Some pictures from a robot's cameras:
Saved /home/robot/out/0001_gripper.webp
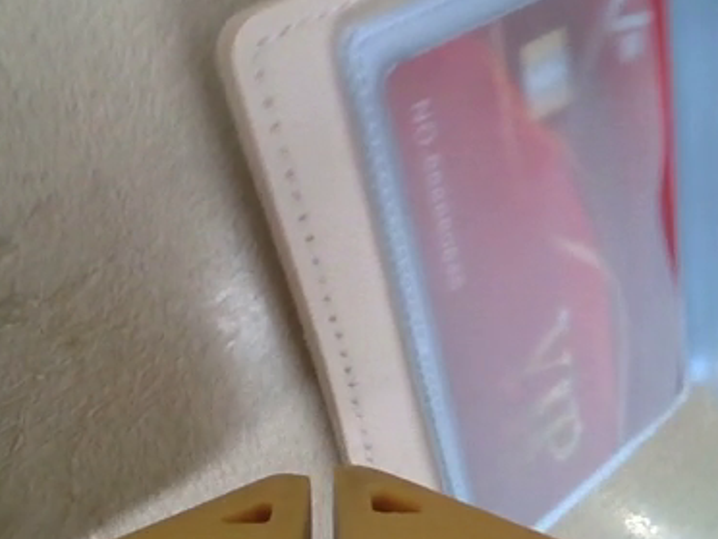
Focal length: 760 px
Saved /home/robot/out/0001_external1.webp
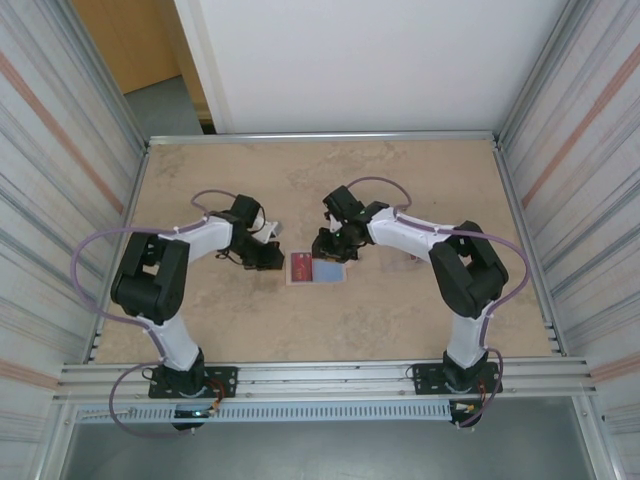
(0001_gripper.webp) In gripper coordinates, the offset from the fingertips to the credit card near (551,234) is 0.035 m right, 0.021 m up and 0.032 m forward.
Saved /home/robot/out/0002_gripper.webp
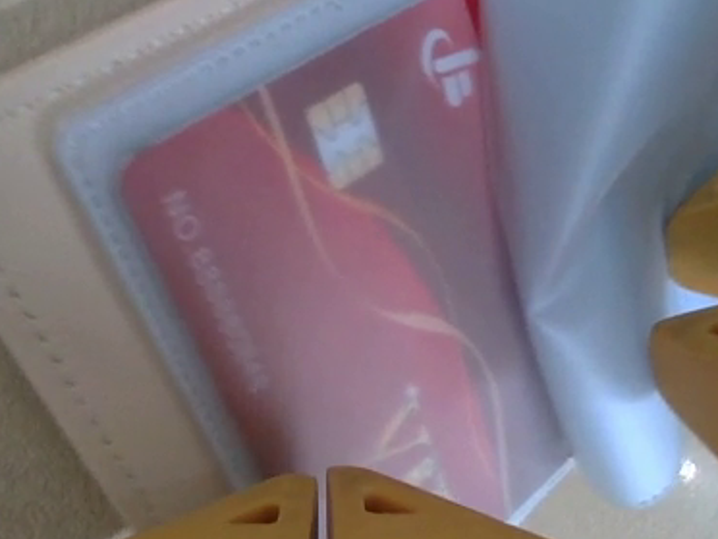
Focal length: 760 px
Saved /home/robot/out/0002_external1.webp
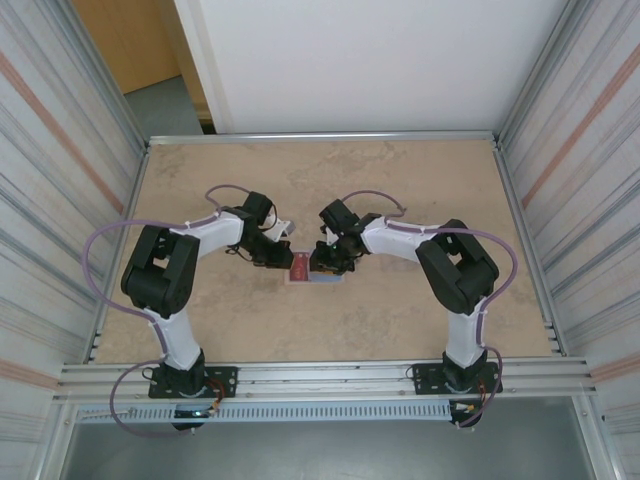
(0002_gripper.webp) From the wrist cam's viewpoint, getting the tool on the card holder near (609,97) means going up.
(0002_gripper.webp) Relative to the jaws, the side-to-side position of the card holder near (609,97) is 0.037 m right.
